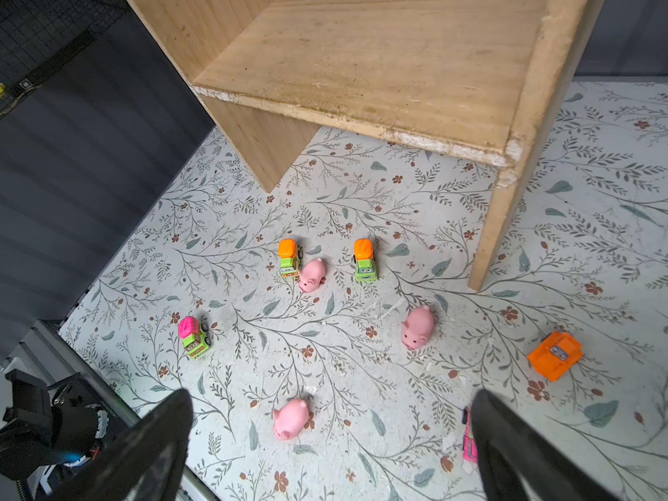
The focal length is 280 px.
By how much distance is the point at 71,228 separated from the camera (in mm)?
579

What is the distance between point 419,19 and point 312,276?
0.989 ft

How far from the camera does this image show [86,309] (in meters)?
0.539

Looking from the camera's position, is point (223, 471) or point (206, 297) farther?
point (206, 297)

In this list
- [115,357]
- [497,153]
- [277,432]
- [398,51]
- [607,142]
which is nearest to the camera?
[497,153]

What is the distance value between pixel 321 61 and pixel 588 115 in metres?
0.407

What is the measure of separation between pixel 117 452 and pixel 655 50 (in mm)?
699

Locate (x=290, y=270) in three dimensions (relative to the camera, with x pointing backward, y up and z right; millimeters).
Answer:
(-424, -28, -66)

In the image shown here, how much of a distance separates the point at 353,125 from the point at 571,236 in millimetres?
308

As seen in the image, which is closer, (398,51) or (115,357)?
(398,51)

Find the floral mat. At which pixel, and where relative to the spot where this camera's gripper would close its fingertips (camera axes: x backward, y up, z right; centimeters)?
[596, 260], offset (-23.2, 3.8, 30.6)

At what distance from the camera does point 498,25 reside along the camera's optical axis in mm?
231

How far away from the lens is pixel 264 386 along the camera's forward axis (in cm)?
37.5

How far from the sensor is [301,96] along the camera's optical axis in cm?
27.0

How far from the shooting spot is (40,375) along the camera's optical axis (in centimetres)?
50.2

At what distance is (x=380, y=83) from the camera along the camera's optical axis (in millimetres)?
243

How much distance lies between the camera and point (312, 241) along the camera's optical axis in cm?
45.8

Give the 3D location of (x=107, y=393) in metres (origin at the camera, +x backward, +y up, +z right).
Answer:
(-0.436, -0.207, -0.350)
